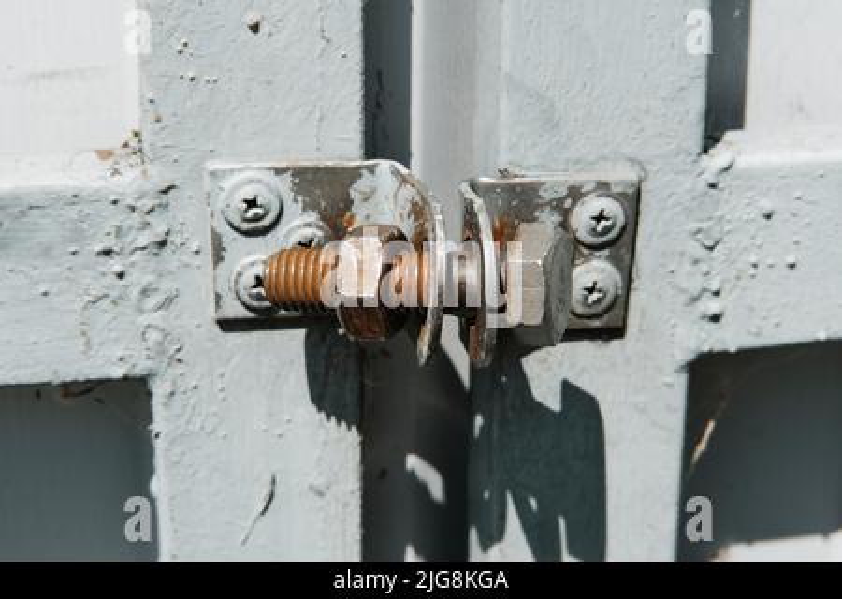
### Distance from the metal mounting plate located at (315, 223) to the metal latch located at (410, 259)? Measure in meters.
Close to 0.048 metres.

### Compute the norm of the vector from the rusty bolt located at (347, 281) to the spot at (556, 122). Measure in meters.
Estimated: 0.085 metres.

### Please report the distance between the lens and the screw head located at (251, 203). Measure in meters.
I'd say 0.484 metres.

